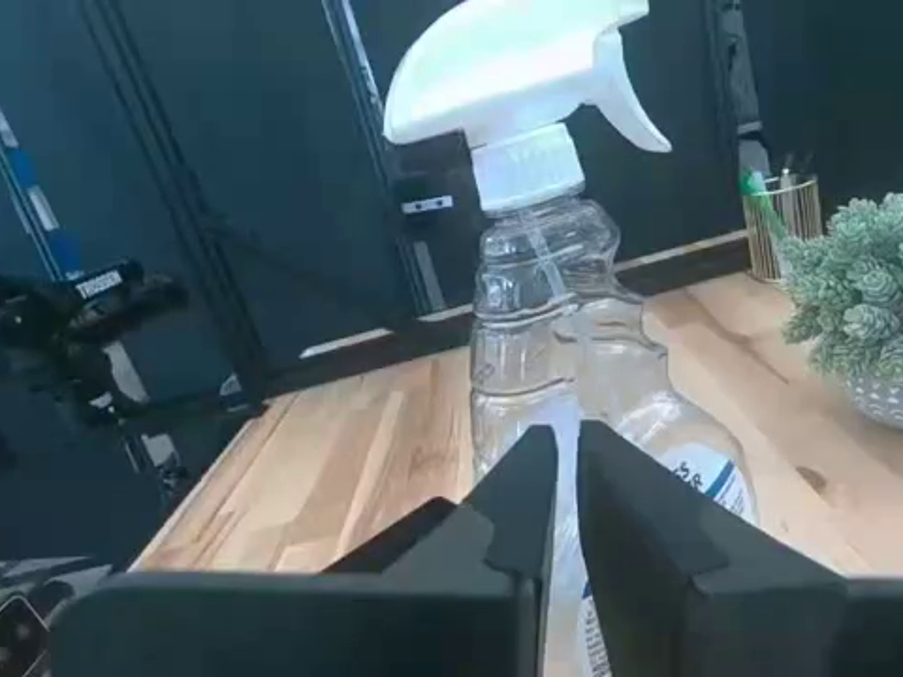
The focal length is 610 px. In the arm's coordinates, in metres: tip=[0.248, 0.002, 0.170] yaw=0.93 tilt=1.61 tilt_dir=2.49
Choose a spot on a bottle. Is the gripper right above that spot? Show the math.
Bottle: at (516, 59)
Spot straight below the gripper: below the picture
Error right in the picture ≈ 0.012 m
Error up in the picture ≈ 0.105 m
Picture right, in the arm's axes = (cos(yaw), sin(yaw)) = (cos(0.93), sin(0.93)) = (0.598, 0.802)
Picture up, in the arm's axes = (-sin(yaw), cos(yaw)) = (-0.802, 0.598)
Move = error right × picture right + error up × picture up = 0.012 × (0.598, 0.802) + 0.105 × (-0.802, 0.598) = (-0.077, 0.072) m
Target = tip + move = (0.248, 0.002) + (-0.077, 0.072) = (0.171, 0.074) m
Distance to move = √((-0.077)² + 0.072²) = 0.105 m
Lined up (within 0.02 m)? 0.105 ≥ 0.02, so no
